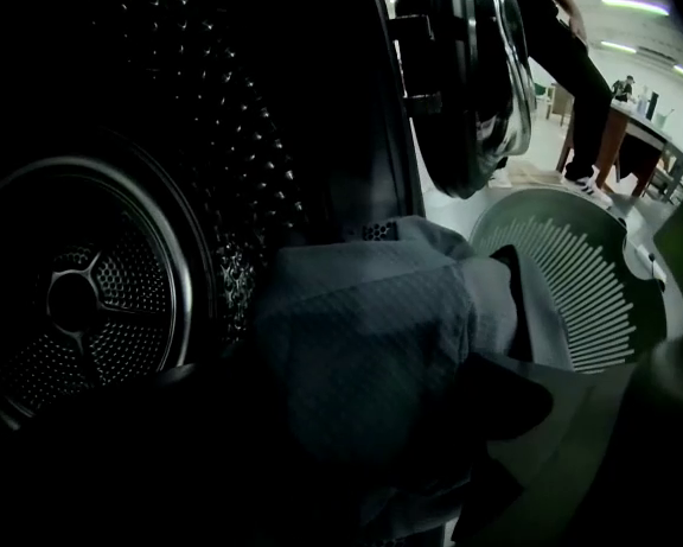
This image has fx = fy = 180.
**Question:** Depth of pixel (516,204) from the viewer?
**Answer:** ~19.9 cm

**Question:** Tell which is farther away: pixel (477,126) or pixel (191,212).
**Answer:** pixel (191,212)

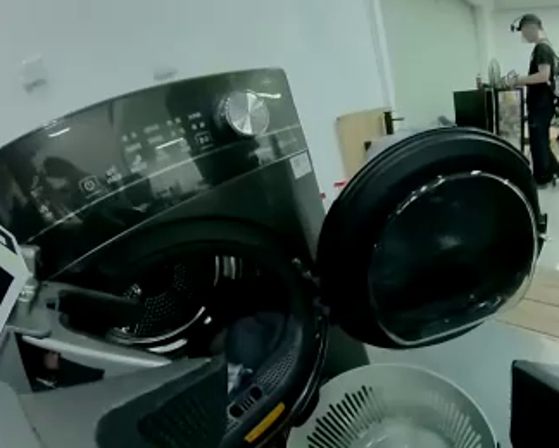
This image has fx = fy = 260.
**Question:** Depth of pixel (551,290) from the viewer?
**Answer:** ~71.1 cm

**Question:** Tell which is farther away: pixel (511,128) or pixel (492,343).
**Answer:** pixel (511,128)

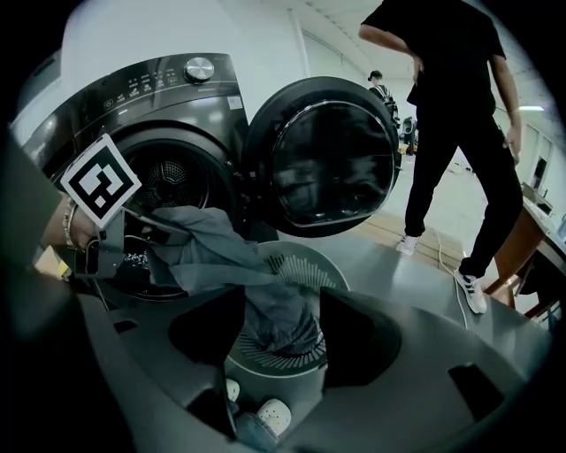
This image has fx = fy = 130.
**Question:** Depth of the basket at pixel (309,264) from the viewer?
**Answer:** ~41.3 cm

